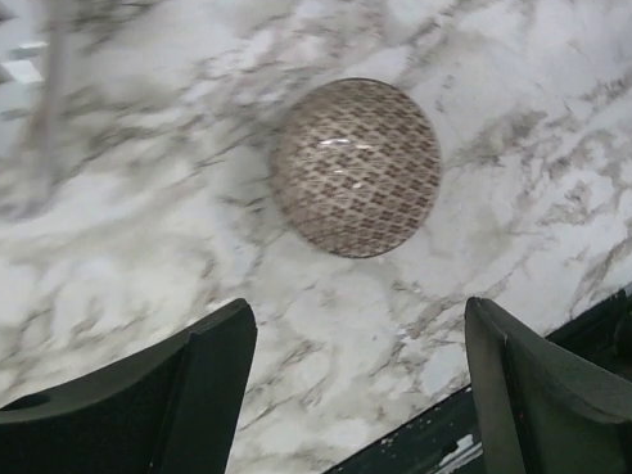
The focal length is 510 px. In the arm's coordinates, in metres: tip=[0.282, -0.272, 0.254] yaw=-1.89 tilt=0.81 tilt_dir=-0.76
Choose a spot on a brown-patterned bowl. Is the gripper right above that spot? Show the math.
Brown-patterned bowl: pixel (357, 167)
Where the gripper would land: (236, 223)
Offset right in the picture ≈ 0.060 m
Offset up in the picture ≈ 0.040 m
Picture right, in the arm's axes = (cos(yaw), sin(yaw)) = (cos(-1.89), sin(-1.89)) = (-0.314, -0.949)
Picture up, in the arm's axes = (-sin(yaw), cos(yaw)) = (0.949, -0.314)
Move = offset right · picture right + offset up · picture up = 0.060 · (-0.314, -0.949) + 0.040 · (0.949, -0.314) = (0.019, -0.069) m
New position = tip + move = (0.282, -0.272) + (0.019, -0.069) = (0.301, -0.341) m
Length of the move = √(0.019² + (-0.069)²) = 0.072 m
Lined up (within 0.02 m)? 0.072 ≥ 0.02, so no
